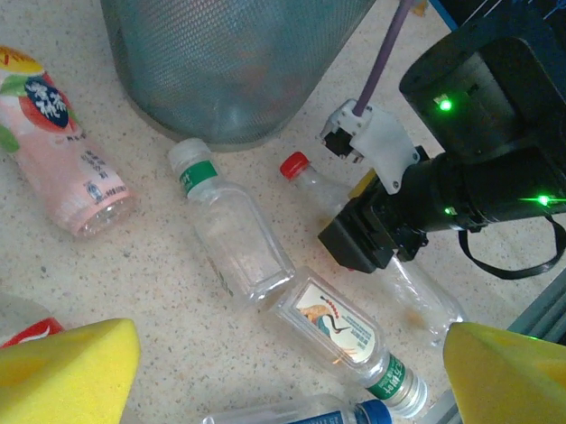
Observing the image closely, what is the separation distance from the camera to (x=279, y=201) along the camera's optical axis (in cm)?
38.8

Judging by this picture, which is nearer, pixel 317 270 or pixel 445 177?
pixel 445 177

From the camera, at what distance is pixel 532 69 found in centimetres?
16.2

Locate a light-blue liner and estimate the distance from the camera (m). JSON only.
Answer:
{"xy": [232, 68], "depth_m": 0.269}

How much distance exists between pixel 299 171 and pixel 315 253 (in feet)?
0.293

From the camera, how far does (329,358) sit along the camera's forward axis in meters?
0.298

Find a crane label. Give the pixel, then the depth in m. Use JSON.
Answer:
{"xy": [335, 329], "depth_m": 0.294}

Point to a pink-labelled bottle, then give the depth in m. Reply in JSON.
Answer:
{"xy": [64, 157], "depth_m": 0.274}

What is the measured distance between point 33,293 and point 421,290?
1.171 ft

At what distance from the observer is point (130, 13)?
10.09 inches

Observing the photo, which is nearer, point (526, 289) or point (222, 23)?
point (222, 23)

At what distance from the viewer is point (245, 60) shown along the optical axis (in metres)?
0.262

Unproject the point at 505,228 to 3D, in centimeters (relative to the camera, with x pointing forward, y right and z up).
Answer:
(49.1, 31.5, -2.4)

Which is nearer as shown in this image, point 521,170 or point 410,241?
point 521,170

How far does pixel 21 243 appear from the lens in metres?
0.294

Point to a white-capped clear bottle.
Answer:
[232, 229]

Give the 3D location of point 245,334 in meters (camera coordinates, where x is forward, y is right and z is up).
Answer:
(0.327, -0.034, -0.114)

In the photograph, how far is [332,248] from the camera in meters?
0.313

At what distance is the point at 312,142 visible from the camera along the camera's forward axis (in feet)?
1.421

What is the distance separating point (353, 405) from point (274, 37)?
0.327 m

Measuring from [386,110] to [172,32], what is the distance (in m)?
0.337
